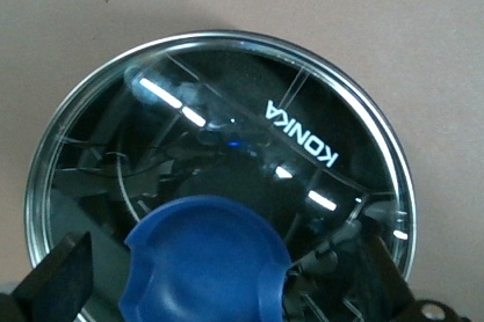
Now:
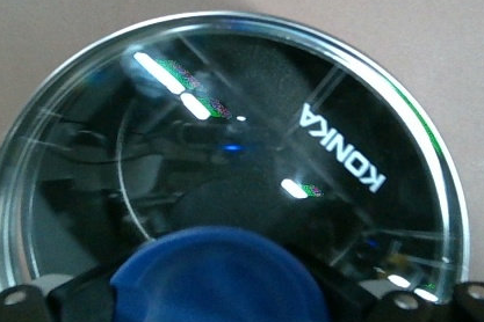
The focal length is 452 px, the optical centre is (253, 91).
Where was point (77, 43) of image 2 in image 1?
[67, 76]
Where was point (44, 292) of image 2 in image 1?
on the gripper
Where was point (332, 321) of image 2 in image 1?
on the gripper
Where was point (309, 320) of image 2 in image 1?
on the gripper
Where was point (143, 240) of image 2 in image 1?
on the gripper
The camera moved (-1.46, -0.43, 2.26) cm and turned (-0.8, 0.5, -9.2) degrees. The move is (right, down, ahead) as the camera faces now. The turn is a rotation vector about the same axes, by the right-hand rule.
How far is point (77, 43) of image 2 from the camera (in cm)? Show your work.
In image 1: (67, 76)
Lens distortion: small
Without the rotation = (67, 76) rotated by (0.8, -0.5, 9.2) degrees = (68, 40)
Shift in x = 68 - 77 = -9 px, too small to triangulate
Depth by eye ≈ 25.4 cm
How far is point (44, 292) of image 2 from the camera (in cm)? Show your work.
In image 1: it moves with the camera, so can't triangulate
Depth by eye ≈ 10.9 cm
